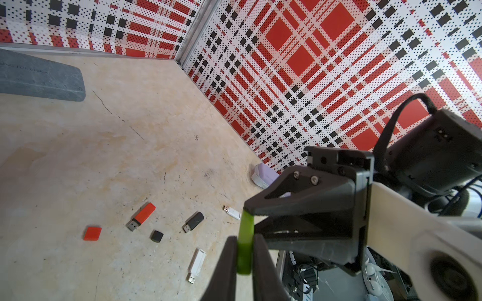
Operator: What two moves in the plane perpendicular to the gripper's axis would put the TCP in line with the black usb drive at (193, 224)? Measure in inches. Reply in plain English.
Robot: To center the black usb drive at (193, 224) on the tool axis, the gripper moves 4.2 in to the left and 8.4 in down.
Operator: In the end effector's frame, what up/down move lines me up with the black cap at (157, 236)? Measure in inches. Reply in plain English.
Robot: The up/down move of the end effector in its own frame that lines it up with the black cap at (157, 236) is 7.2 in down.
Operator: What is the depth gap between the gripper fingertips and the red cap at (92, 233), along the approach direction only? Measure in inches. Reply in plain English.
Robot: Counting only the direction the gripper points, the red cap at (92, 233) is ahead of the jaw tips by 4.4 in.
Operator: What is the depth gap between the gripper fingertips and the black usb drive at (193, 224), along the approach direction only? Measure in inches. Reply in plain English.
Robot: Counting only the direction the gripper points, the black usb drive at (193, 224) is ahead of the jaw tips by 7.6 in.
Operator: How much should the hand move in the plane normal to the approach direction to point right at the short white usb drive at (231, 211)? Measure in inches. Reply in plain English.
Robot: The sideways and vertical offset from the gripper's axis to the short white usb drive at (231, 211) is 1.2 in to the left and 10.1 in down.
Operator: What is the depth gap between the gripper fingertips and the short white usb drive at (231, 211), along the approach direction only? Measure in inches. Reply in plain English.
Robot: Counting only the direction the gripper points, the short white usb drive at (231, 211) is ahead of the jaw tips by 10.6 in.
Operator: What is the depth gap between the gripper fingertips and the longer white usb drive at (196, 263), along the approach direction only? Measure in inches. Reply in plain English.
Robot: Counting only the direction the gripper points, the longer white usb drive at (196, 263) is ahead of the jaw tips by 5.3 in.
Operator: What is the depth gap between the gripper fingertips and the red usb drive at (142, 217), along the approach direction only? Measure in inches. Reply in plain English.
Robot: Counting only the direction the gripper points, the red usb drive at (142, 217) is ahead of the jaw tips by 6.2 in.
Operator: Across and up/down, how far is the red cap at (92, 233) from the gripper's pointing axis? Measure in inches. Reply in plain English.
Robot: The alignment correction needed for the red cap at (92, 233) in the gripper's own frame is 9.0 in to the left and 5.3 in down.
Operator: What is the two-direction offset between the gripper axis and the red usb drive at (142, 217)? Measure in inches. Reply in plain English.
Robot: The alignment correction needed for the red usb drive at (142, 217) in the gripper's frame is 7.2 in to the left and 6.0 in down.
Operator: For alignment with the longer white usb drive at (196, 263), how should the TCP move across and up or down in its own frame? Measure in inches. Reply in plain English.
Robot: To center the longer white usb drive at (196, 263) on the tool axis, the gripper moves 3.6 in to the left and 9.6 in down.
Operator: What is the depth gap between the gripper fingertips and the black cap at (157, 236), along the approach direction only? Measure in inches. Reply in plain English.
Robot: Counting only the direction the gripper points, the black cap at (157, 236) is ahead of the jaw tips by 5.7 in.
